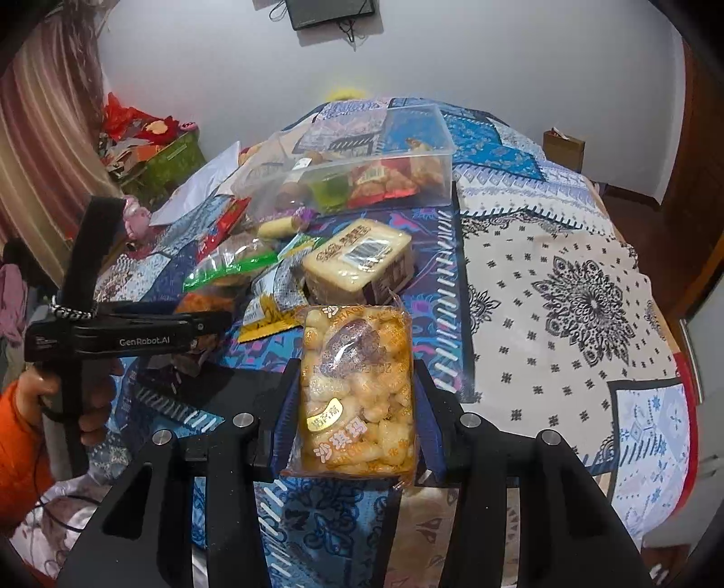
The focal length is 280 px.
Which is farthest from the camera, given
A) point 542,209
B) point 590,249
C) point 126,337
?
point 542,209

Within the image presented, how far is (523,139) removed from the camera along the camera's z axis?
436 mm

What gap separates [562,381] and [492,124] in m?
0.563

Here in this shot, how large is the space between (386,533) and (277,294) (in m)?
0.170

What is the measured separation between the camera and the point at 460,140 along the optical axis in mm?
371

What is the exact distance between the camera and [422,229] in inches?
10.27

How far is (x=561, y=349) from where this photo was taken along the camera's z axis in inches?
5.66

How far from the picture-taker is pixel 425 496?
0.109 m

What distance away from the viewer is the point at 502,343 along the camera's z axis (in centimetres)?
15.9

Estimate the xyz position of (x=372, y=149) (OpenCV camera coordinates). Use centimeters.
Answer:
(2.9, -23.9, 40.0)

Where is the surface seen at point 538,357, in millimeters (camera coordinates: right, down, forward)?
(115, 36, 145)

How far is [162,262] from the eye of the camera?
1.327 feet

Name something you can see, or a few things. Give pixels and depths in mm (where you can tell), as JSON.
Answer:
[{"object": "clear plastic box", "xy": [446, 149]}, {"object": "pale puffed-snack pack", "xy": [358, 388], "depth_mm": 102}, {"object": "beige cake block", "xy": [358, 260], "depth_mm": 191}, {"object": "orange sleeve", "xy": [16, 460]}]

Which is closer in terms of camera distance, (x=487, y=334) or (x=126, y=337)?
(x=126, y=337)

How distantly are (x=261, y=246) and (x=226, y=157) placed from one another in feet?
2.984

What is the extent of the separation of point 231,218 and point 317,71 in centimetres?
130.6

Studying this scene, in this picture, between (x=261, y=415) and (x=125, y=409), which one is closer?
(x=261, y=415)

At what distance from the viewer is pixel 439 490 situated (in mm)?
109
